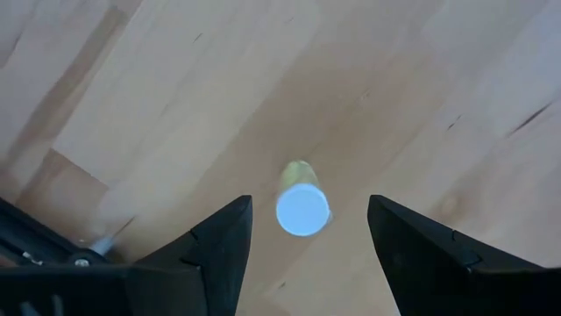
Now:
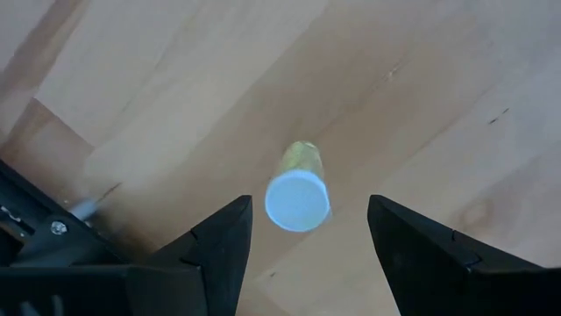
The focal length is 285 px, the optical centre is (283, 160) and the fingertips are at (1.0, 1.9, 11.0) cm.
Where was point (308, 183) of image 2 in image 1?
[310, 194]
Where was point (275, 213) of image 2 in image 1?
[286, 222]
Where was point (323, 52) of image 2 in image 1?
[305, 85]
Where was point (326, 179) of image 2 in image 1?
[322, 188]
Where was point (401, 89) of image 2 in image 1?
[372, 109]
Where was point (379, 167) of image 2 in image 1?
[364, 172]
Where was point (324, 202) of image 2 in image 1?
[325, 207]
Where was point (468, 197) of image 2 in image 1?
[442, 191]
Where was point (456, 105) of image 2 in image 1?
[419, 117]
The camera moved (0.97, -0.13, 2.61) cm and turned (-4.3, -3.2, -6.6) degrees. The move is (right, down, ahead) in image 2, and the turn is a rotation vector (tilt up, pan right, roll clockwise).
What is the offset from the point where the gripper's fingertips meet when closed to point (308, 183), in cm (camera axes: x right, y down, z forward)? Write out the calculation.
Same point in image 1: (310, 194)
Lens distortion: small
Corrected for the turn = (310, 194) rotated by (4.3, 3.2, 6.6) degrees = (323, 176)
Parallax in x = 323 - 308 = 15 px
Pixels from centre = 323 - 283 = 40 px
Depth = (focal length * move right - pixels from centre * move ahead) / parallax = (285 * 0.97 - 40 * 2.61) / 15 = (276.45 - 104.4) / 15 = 172.05 / 15 = 11.5 cm
Right of the camera = (x - centre x) * depth / focal length = (308 - 283) * 11.5 / 285 = 1.0 cm
Down from the camera = (y - centre y) * depth / focal length = (183 - 160) * 11.5 / 285 = 0.9 cm
Offset = (right, down, depth) - fingertips = (1.0, 0.9, 11.5) - (1.0, 1.9, 11.0) = (0.0, -1.0, 0.5) cm
Is that point where the fingertips would close? maybe
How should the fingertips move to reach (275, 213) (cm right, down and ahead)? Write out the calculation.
Same point in image 1: (286, 222)
Lens distortion: small
Corrected for the turn = (286, 222) rotated by (4.3, 3.2, 6.6) degrees = (296, 201)
Parallax in x = 296 - 275 = 21 px
Pixels from centre = 296 - 283 = 13 px
Depth = (focal length * move right - pixels from centre * move ahead) / parallax = (285 * 0.97 - 13 * 2.61) / 21 = (276.45 - 33.93) / 21 = 242.52 / 21 = 11.5 cm
Right of the camera = (x - centre x) * depth / focal length = (275 - 283) * 11.5 / 285 = -0.3 cm
Down from the camera = (y - centre y) * depth / focal length = (213 - 160) * 11.5 / 285 = 2.1 cm
Offset = (right, down, depth) - fingertips = (-0.3, 2.1, 11.5) - (1.0, 1.9, 11.0) = (-1.3, 0.2, 0.5) cm
Is that point where the fingertips would close? yes
